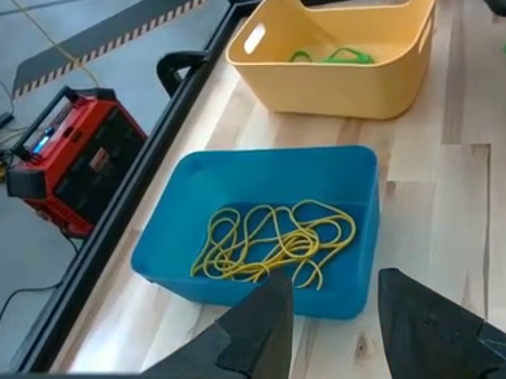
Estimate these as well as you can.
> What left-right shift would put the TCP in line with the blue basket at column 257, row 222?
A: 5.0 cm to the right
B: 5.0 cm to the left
B
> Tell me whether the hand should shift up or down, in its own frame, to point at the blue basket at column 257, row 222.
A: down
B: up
A
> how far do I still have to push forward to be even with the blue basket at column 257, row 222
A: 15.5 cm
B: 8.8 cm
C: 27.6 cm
C
